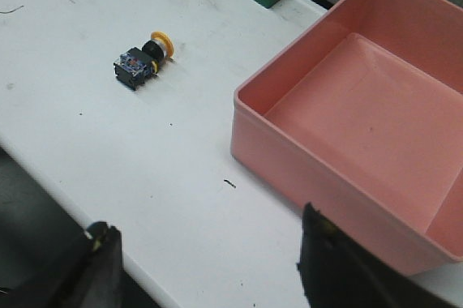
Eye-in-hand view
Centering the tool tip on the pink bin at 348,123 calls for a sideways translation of 7 in right.
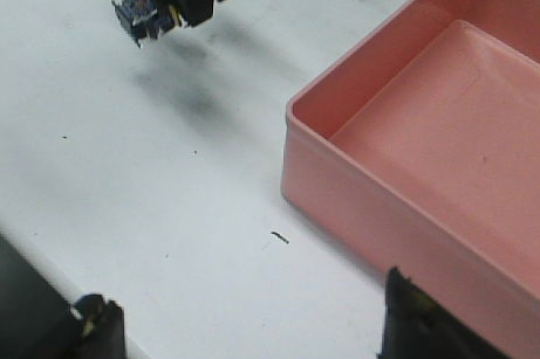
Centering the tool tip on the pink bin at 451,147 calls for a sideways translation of 7 in right.
